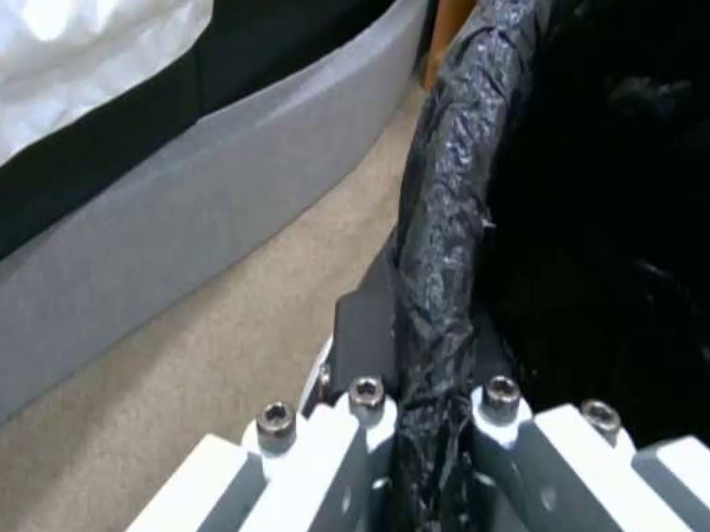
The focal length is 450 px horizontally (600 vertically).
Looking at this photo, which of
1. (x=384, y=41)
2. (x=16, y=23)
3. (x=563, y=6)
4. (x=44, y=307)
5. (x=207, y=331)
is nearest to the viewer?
(x=563, y=6)

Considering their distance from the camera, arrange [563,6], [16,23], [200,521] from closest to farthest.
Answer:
[200,521], [563,6], [16,23]

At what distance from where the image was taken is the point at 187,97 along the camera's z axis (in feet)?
1.746

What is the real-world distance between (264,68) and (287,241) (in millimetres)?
212

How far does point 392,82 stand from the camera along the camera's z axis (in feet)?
3.010

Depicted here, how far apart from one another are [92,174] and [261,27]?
25.8cm

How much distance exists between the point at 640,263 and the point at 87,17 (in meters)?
0.381

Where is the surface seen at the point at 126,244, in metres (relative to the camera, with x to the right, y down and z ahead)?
(-0.266, -0.019, 0.532)

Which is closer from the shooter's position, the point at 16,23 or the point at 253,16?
the point at 16,23

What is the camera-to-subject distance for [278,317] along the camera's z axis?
65.8 cm

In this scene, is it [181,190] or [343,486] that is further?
[181,190]

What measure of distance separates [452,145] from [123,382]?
1.856 feet

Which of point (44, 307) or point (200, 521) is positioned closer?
point (200, 521)

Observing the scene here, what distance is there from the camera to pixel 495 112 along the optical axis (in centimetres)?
12.0

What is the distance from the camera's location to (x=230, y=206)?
641mm

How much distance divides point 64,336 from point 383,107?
629 mm

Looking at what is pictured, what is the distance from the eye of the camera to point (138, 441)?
1.727 ft

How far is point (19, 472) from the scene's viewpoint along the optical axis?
48.8cm

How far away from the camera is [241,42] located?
1.897 ft

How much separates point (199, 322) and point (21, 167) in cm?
28.3

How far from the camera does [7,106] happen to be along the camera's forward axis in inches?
13.00

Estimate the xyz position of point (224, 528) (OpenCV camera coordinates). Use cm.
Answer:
(-2.1, 3.2, 7.3)

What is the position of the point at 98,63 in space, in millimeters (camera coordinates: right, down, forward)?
(-205, -122, 369)
